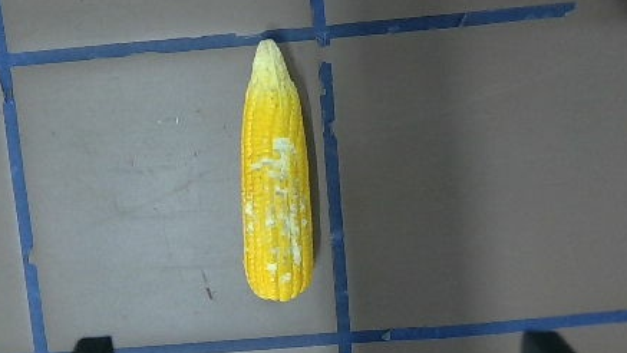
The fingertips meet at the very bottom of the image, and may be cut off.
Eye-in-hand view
Input: depth from camera for the corn
Output: About 0.444 m
